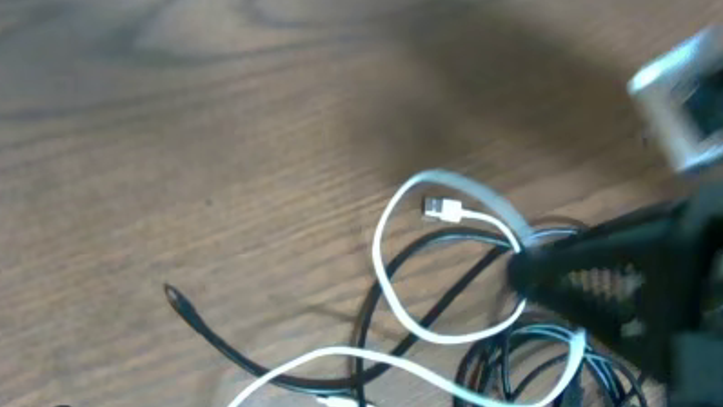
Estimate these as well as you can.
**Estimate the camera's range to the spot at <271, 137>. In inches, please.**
15.8in

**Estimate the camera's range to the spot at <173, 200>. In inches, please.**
14.6in

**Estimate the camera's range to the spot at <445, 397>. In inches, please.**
15.2in

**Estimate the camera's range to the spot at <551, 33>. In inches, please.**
19.3in

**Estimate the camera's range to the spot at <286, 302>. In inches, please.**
14.7in

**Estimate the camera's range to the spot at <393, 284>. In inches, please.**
15.6in

